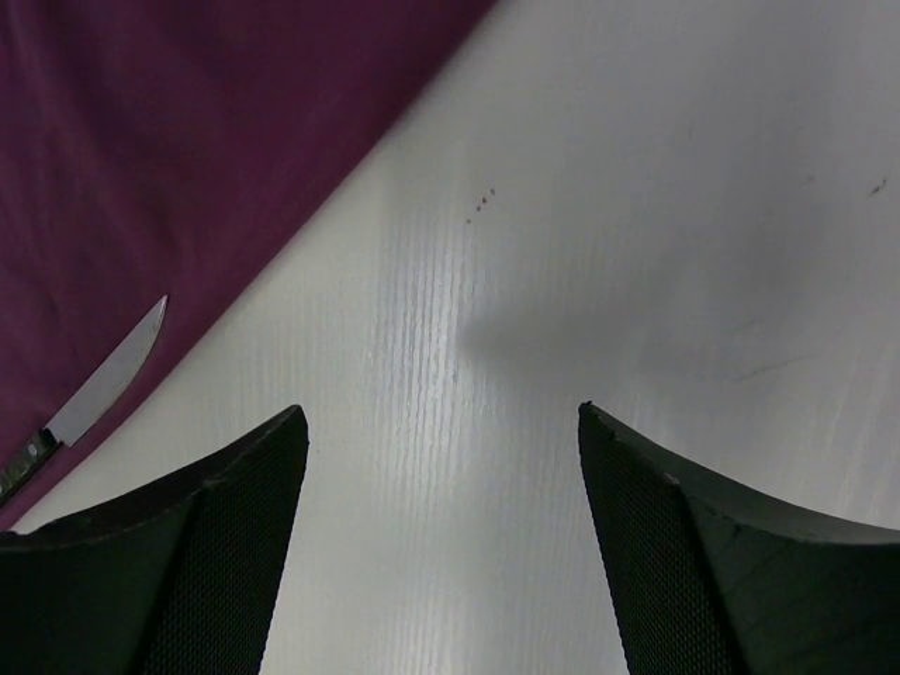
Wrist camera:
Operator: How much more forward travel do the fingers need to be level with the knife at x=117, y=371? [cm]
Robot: Something like 7.7 cm.
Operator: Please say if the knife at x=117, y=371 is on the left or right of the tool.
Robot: Left, that's it.
